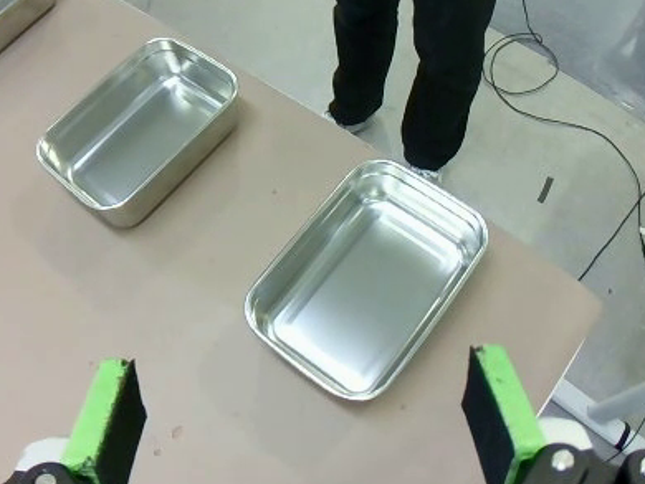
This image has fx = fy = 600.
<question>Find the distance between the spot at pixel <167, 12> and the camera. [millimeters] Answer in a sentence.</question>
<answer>The distance between the lens and the spot at pixel <167, 12> is 1925 mm.</answer>
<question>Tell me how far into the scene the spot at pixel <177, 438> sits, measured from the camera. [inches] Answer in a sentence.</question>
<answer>From the lens, the spot at pixel <177, 438> is about 17.9 in away.</answer>
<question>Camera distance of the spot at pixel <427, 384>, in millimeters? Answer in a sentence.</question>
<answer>The depth of the spot at pixel <427, 384> is 473 mm.</answer>
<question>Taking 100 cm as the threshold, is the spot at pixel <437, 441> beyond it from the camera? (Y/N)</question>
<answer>N</answer>
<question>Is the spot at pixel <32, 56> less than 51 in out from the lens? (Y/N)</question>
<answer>Y</answer>
